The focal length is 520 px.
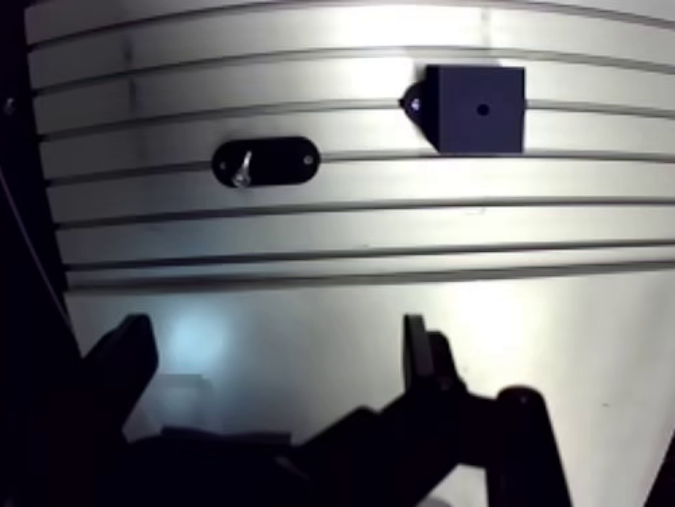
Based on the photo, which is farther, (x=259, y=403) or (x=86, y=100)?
(x=259, y=403)

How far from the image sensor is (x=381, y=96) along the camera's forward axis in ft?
1.539

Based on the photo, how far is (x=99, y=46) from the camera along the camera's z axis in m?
0.449

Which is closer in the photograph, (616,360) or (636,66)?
(636,66)

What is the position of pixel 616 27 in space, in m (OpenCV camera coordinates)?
(0.278, -0.232, 0.431)

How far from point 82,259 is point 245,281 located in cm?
19.3

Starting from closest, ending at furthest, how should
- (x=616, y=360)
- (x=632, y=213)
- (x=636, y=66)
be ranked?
(x=636, y=66) < (x=632, y=213) < (x=616, y=360)

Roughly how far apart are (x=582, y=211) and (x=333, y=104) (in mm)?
282

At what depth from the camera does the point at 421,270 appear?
0.534m

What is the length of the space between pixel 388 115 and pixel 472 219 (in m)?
0.135

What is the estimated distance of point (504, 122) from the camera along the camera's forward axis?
407 mm

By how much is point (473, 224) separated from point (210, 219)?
0.876ft

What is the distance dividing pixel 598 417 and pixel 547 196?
1.034 feet

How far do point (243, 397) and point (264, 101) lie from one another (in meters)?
0.331

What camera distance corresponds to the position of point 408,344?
0.149 metres

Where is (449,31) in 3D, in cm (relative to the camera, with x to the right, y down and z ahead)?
(10.2, -20.8, 44.4)

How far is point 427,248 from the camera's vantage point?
528mm

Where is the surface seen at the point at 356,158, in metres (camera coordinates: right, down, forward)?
(0.018, -0.092, 0.496)

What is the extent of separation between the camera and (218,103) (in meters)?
0.472

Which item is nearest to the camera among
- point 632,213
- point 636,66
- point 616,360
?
point 636,66

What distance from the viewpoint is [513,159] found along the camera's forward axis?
48.8 cm

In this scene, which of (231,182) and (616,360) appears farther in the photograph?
(616,360)

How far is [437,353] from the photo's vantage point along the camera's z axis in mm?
144
